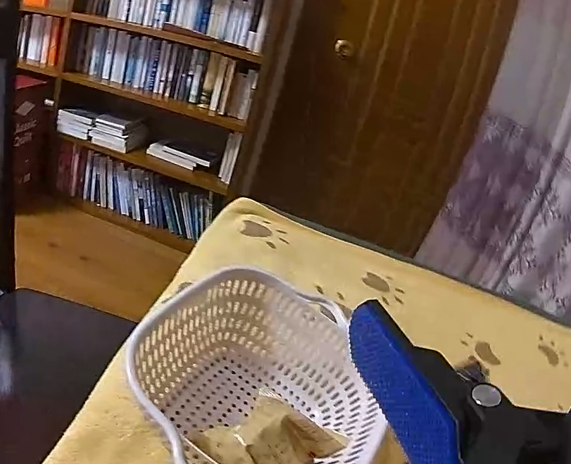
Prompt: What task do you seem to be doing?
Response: Moving packets into or out of a basket

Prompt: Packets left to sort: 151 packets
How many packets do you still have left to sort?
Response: There are 151 packets left to sort.

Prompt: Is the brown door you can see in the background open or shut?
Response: Shut

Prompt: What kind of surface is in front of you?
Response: It is a surface covered with a yellow cloth that has a paw-print pattern.

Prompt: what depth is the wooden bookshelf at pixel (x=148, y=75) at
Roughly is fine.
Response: 1.5 m

